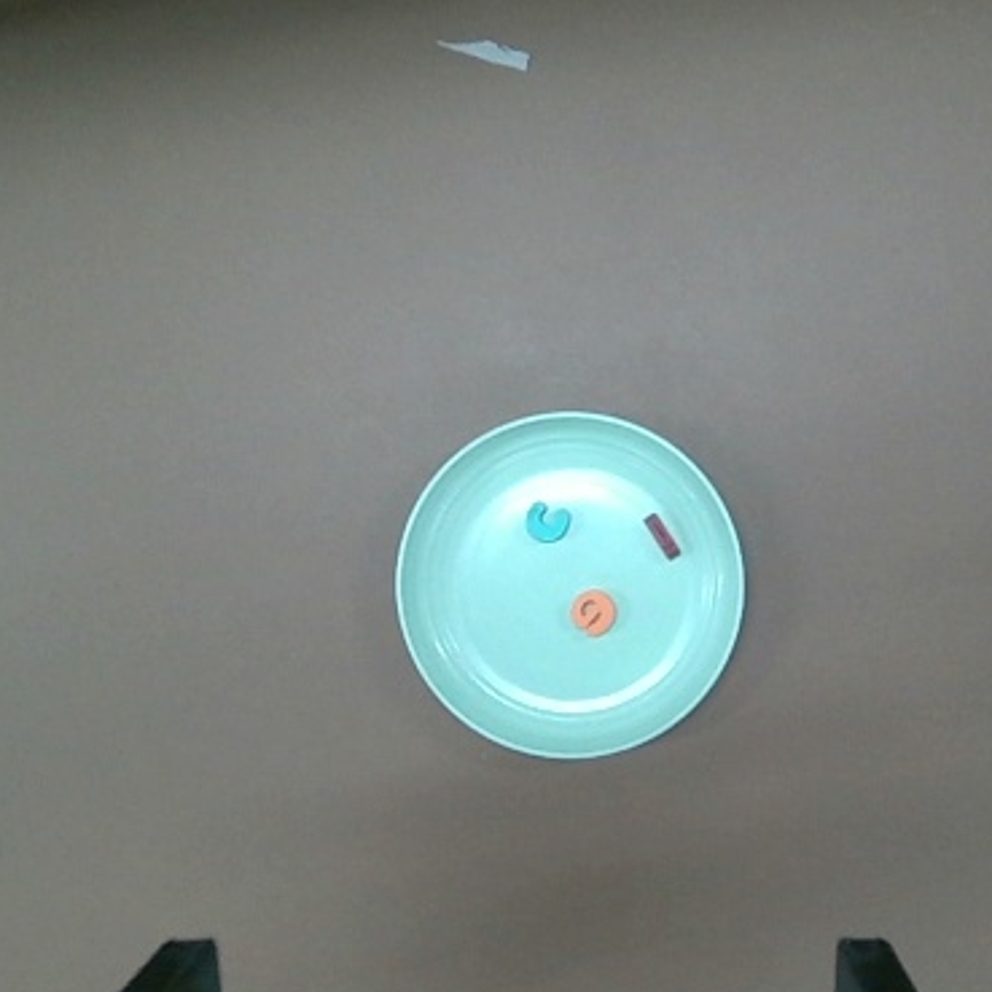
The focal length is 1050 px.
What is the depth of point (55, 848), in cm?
62.9
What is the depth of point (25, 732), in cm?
62.6
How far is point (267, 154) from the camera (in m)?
0.606
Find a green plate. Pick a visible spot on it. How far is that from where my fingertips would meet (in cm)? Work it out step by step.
Where the fingertips would meet: pixel (531, 962), depth: about 16.4 cm
Green plate: pixel (530, 522), depth: about 60.7 cm
Ahead = object depth - fingertip depth = 60.7 - 16.4 = 44.3 cm
Right of the fingertips: about -2.8 cm
Down from the fingertips: about -8.9 cm
Distance = sqrt(ahead^2 + right^2 + down^2) = sqrt(44.3^2 + (-2.8)^2 + (-8.9)^2) = 45.3 cm
